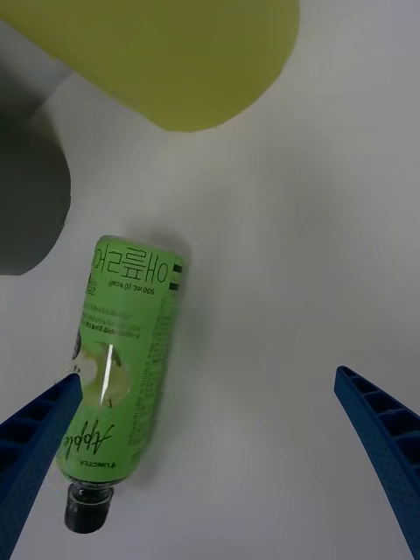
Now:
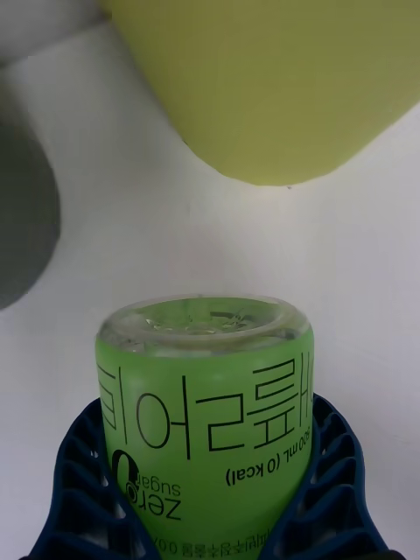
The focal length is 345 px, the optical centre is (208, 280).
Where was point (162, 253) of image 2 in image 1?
[135, 203]
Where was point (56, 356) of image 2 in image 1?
[73, 292]
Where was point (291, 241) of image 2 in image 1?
[228, 171]
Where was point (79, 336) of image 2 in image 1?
[85, 275]
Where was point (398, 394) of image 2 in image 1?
[337, 298]
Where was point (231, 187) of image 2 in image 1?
[181, 140]
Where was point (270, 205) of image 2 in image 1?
[210, 145]
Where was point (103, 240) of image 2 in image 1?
[99, 202]
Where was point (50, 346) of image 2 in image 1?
[69, 286]
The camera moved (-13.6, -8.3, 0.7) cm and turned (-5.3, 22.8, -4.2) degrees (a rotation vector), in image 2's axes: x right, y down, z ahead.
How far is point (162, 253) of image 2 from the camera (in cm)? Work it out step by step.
In image 1: (135, 203)
Lens distortion: small
With the camera's turn undone = (135, 203) rotated by (5.3, -22.8, 4.2) degrees = (-27, 138)
Shift in x = -27 - 162 = -189 px
Pixels from centre = -27 - 208 = -235 px
Depth = (focal length * move right - pixels from centre * move ahead) / shift = (345 * (-13.6) - (-235) * 0.7) / (-189) = (-4692 - (-164.5)) / (-189) = -4527.5 / (-189) = 24.0 cm
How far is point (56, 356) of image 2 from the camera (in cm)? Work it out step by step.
In image 1: (73, 292)
Lens distortion: small
With the camera's turn undone = (73, 292) rotated by (5.3, -22.8, 4.2) degrees = (-127, 239)
Shift in x = -127 - 56 = -183 px
Pixels from centre = -127 - 208 = -335 px
Depth = (focal length * move right - pixels from centre * move ahead) / shift = (345 * (-13.6) - (-335) * 0.7) / (-183) = (-4692 - (-234.5)) / (-183) = -4457.5 / (-183) = 24.4 cm
